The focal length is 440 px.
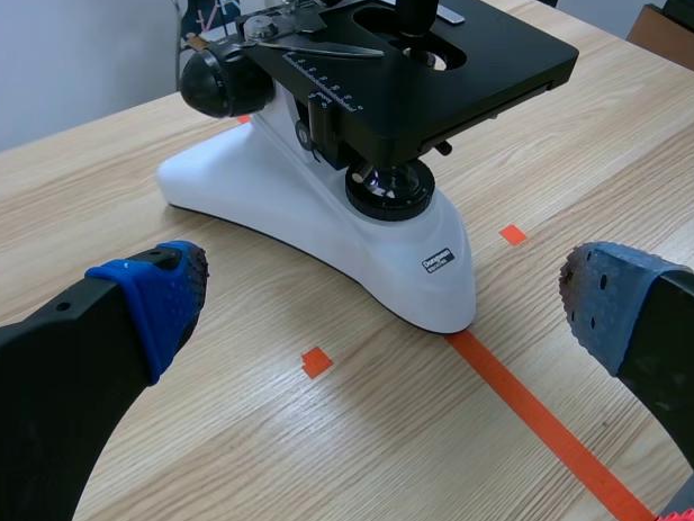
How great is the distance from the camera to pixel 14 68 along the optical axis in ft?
3.532

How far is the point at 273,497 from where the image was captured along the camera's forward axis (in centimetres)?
27.3

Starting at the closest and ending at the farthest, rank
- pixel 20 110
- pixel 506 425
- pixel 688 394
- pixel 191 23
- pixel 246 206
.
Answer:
1. pixel 688 394
2. pixel 506 425
3. pixel 246 206
4. pixel 20 110
5. pixel 191 23

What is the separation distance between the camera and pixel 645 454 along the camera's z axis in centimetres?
29.2

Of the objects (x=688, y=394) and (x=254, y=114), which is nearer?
(x=688, y=394)

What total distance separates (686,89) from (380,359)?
0.572 meters

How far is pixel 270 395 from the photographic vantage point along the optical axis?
0.314 m

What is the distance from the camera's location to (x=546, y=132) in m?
0.513

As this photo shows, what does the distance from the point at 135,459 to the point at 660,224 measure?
49.2cm

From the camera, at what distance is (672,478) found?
0.929ft

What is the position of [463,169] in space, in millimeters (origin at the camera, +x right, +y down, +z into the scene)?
(124, -97, 469)

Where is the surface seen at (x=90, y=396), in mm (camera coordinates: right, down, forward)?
(-45, 24, 77)

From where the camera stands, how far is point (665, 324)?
82 millimetres

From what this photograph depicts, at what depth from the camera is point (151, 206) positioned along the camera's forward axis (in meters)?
0.431

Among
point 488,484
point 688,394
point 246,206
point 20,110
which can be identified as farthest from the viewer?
point 20,110

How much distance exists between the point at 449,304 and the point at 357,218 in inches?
3.60

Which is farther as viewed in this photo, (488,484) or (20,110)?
(20,110)

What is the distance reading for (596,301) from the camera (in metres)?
0.101

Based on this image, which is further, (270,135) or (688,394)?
(270,135)

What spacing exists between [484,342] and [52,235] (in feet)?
1.294

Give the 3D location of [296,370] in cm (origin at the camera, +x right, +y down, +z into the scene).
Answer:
(-3.7, 8.1, 32.6)

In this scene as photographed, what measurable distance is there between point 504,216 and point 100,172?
1.364 feet

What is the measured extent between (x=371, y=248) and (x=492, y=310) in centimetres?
12.0
